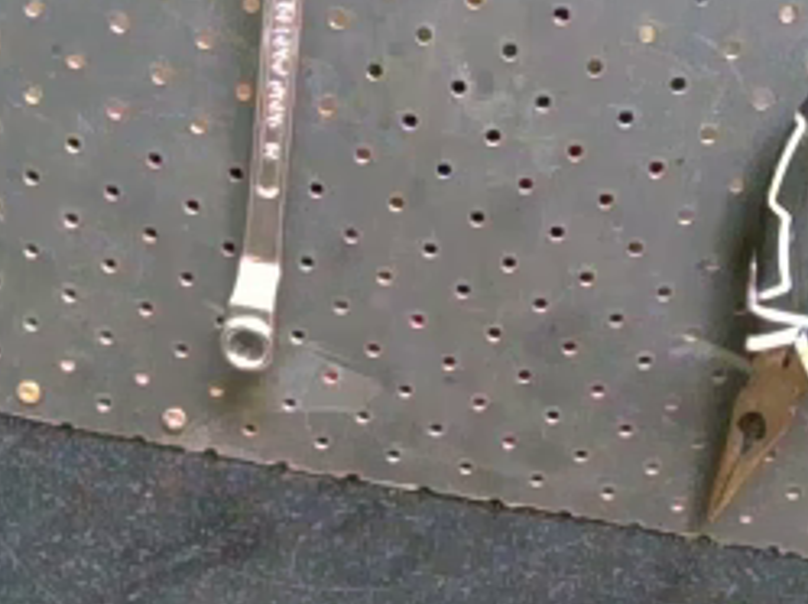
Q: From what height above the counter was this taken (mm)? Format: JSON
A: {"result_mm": 228}
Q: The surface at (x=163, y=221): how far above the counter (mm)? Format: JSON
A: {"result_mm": 84}
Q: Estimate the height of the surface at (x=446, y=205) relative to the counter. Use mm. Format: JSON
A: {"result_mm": 107}
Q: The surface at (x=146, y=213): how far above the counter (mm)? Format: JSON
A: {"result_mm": 86}
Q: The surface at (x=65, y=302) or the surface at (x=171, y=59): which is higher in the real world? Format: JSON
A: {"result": "surface at (x=171, y=59)"}
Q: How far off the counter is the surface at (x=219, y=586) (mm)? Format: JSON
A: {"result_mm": 0}
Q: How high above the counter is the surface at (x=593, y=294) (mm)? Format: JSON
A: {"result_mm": 86}
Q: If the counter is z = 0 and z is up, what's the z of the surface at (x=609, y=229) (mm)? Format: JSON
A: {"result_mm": 109}
